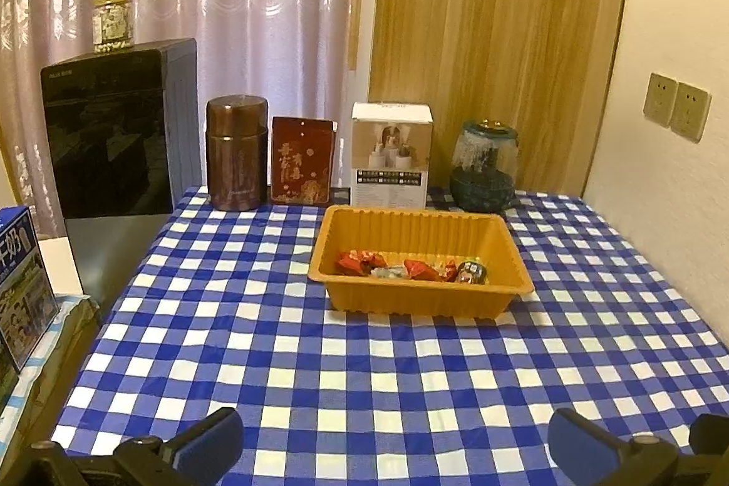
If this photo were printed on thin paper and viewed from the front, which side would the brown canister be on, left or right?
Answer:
left
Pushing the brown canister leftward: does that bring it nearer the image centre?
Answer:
no
